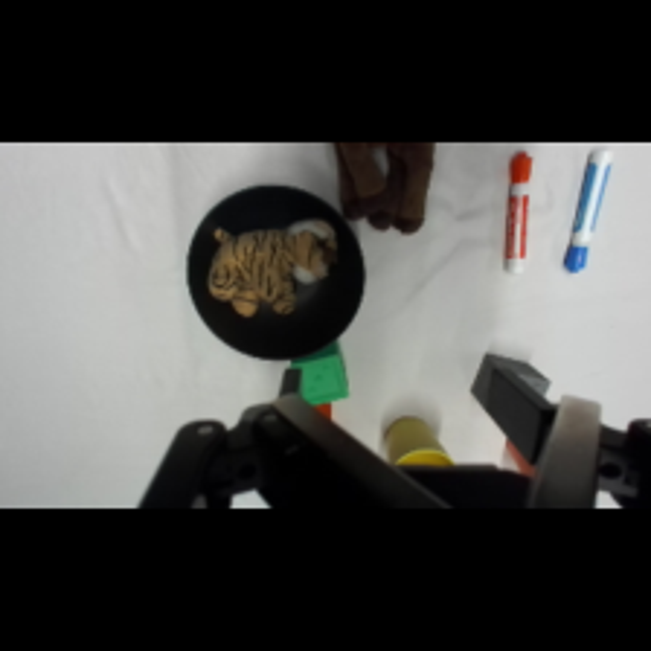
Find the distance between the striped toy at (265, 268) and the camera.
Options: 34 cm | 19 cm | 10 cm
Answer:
34 cm
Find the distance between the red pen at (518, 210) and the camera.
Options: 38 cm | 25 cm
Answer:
38 cm
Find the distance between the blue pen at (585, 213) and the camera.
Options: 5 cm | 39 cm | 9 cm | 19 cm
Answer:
39 cm
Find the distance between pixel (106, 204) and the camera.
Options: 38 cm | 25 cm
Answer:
38 cm
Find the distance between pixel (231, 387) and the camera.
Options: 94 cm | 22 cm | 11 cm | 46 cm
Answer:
46 cm
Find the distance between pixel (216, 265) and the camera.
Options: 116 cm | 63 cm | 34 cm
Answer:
34 cm
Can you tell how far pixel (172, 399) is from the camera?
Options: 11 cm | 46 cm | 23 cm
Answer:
46 cm
